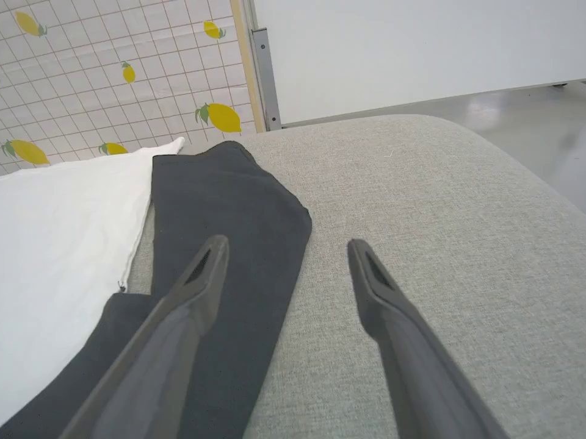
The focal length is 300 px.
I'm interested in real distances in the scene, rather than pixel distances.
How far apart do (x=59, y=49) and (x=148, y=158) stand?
572 millimetres

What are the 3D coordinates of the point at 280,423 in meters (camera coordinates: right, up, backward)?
(-0.006, -0.098, -0.143)

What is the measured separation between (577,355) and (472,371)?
5.6 cm

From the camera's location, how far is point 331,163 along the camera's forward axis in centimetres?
29.4

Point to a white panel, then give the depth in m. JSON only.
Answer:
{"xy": [435, 49], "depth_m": 0.885}

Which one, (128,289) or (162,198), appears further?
(162,198)

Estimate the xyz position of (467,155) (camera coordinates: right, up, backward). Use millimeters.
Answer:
(168, 61, -296)

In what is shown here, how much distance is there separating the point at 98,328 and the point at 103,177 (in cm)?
19.5

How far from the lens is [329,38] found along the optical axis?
2.737ft

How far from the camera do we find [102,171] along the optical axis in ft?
1.044

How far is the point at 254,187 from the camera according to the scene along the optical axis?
25.2cm

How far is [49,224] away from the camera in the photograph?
24.8 centimetres

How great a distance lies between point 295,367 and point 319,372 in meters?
0.012

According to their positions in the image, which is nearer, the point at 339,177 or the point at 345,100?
the point at 339,177

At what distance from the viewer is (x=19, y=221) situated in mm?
257

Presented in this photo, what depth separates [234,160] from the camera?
0.293 m

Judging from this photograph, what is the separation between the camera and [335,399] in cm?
14.8

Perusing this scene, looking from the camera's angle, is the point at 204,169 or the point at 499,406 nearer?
the point at 499,406
